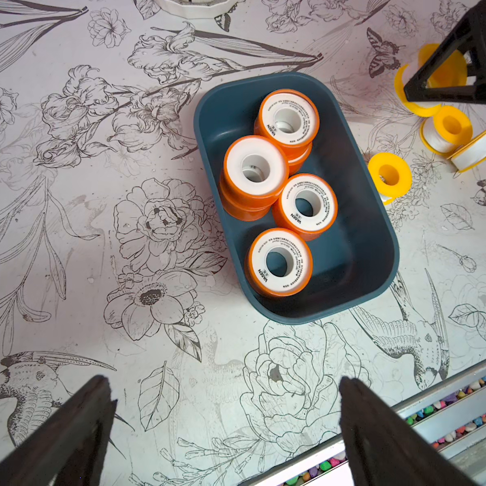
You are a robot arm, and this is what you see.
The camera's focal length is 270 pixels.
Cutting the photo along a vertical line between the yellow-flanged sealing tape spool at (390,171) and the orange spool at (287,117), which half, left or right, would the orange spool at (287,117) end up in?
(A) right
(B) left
(B)
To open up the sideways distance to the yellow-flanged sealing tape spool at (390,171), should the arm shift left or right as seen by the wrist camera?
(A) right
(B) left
(B)
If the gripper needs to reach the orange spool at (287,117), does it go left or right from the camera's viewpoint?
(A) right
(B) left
(A)
